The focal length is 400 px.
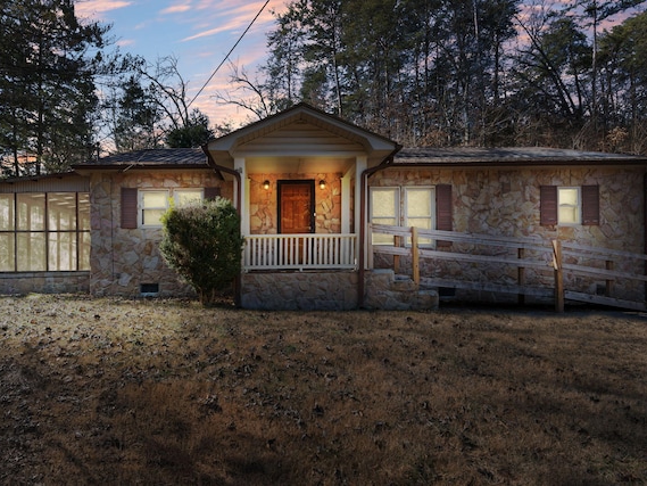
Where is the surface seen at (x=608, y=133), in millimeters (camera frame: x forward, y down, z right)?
(17651, -4706, 12300)

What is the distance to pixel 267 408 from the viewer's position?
3676 millimetres

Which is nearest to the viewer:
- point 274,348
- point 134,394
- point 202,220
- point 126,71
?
point 134,394

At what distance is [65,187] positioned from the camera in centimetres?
1022

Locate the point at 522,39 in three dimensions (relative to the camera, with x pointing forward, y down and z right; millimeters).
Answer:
(20144, -10049, 9817)

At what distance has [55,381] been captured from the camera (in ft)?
13.0

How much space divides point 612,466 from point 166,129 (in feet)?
77.5

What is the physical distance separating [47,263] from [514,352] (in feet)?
35.5

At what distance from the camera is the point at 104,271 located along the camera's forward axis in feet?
31.6

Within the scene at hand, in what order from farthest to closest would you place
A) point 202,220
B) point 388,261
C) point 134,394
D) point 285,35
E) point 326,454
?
point 285,35, point 388,261, point 202,220, point 134,394, point 326,454

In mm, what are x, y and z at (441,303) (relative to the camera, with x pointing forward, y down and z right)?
(9317, 1382, 2706)

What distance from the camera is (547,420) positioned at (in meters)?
3.65

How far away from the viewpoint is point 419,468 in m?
2.95

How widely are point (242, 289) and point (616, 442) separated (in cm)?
623

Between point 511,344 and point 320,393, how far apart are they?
128 inches

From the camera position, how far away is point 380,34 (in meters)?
19.7

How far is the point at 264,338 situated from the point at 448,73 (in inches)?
731

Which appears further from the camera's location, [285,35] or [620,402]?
[285,35]

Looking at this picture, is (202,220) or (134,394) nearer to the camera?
(134,394)

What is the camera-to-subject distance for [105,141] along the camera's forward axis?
2014cm

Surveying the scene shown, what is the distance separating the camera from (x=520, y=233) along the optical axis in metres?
9.82

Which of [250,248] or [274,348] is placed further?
[250,248]

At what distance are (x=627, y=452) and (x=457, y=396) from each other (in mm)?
1338
